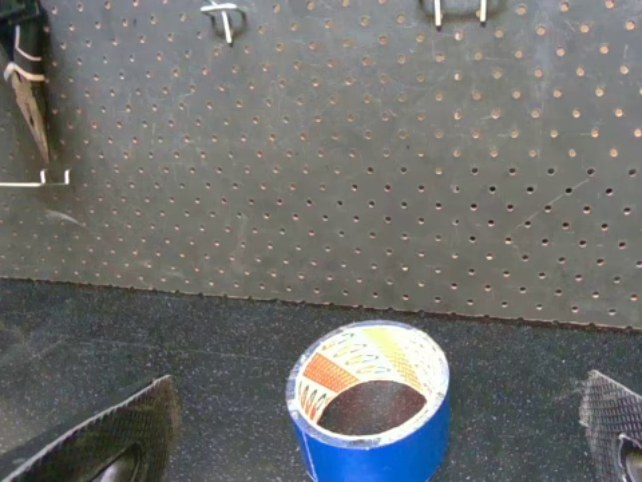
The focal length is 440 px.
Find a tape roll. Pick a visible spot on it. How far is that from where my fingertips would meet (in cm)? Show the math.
Where the fingertips would meet: at (381, 380), depth ≈ 9.9 cm
Tape roll: at (377, 352), depth ≈ 28.2 cm
Forward = object depth - fingertip depth = 28.2 - 9.9 = 18.3 cm
Right of the fingertips ≈ -0.2 cm
Down from the fingertips ≈ 3.8 cm
Straight-line distance = √(forward² + right² + down²) = √(18.3² + (-0.2)² + 3.8²) = 18.7 cm
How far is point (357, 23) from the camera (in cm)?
29.1
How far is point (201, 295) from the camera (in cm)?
40.6
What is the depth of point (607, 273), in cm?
30.8
